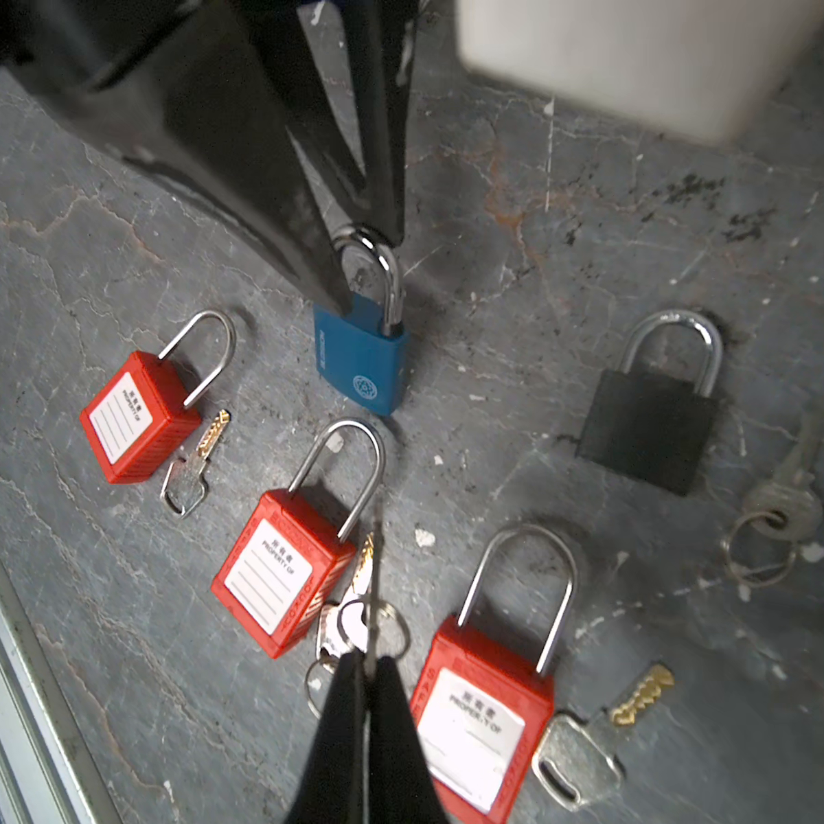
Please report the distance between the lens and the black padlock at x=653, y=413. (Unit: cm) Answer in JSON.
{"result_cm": 13.9}

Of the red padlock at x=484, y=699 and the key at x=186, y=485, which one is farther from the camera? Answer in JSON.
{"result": "key"}

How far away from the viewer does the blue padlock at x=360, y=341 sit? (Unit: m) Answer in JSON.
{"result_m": 0.164}

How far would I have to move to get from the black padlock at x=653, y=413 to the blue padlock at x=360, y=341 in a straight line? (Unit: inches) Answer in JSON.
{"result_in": 3.7}

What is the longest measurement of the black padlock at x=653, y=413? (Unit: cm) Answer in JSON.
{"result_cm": 5.0}

